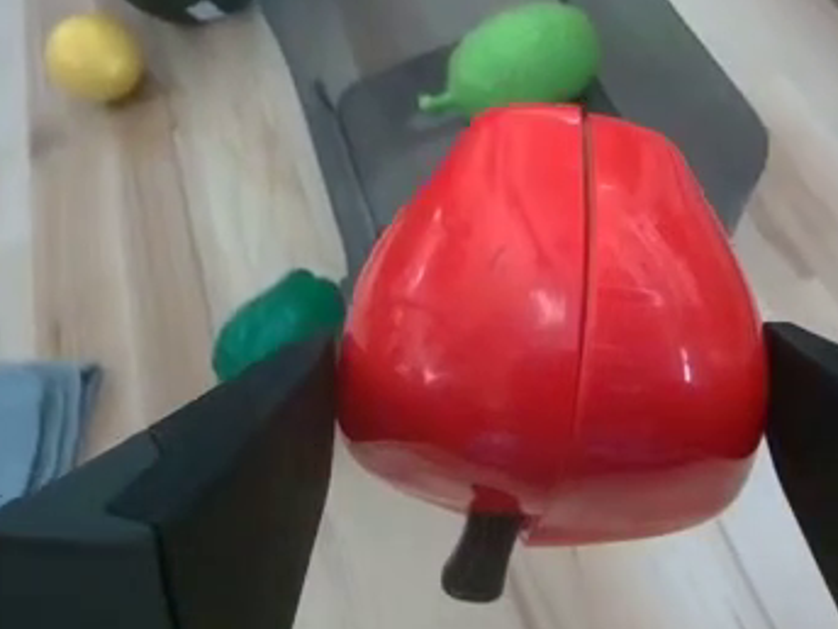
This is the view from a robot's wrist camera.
To pick up the red toy fruit near (554,364), how wide is it across? Answer in cm. Just the number.
Answer:
5.2
Can you measure the light green fruit near (527,57) to the red toy fruit near (554,364)? Answer in cm. Just the number.
Answer:
24.7
Camera-to-light green fruit near (527,57) range? Answer in cm. Just the number.
Answer:
32.0
